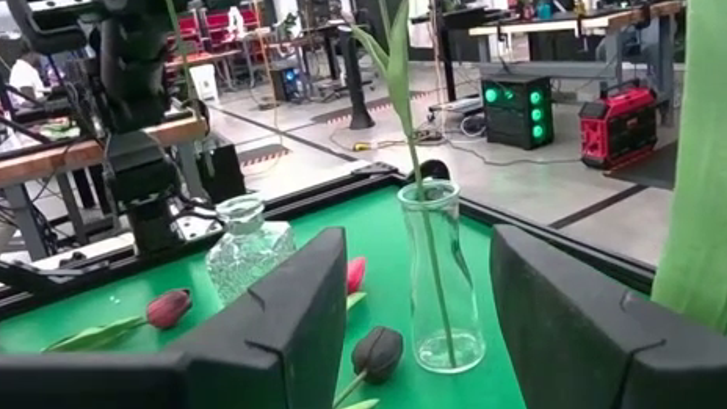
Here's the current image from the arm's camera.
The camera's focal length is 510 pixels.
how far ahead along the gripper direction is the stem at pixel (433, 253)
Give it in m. 0.232 metres
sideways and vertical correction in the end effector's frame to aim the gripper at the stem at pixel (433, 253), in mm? right: 38 millimetres; down: 136 millimetres
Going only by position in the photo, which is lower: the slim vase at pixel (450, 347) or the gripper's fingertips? the slim vase at pixel (450, 347)
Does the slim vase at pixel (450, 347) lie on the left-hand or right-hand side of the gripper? right
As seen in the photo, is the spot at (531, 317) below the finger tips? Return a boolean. true
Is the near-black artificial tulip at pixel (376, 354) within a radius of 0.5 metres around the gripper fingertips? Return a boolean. true
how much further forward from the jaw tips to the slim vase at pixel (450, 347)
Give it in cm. 21.9 centimetres
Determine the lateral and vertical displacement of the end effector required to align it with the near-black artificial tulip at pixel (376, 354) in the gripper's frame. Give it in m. left: 0.003 metres; down: 0.216 metres
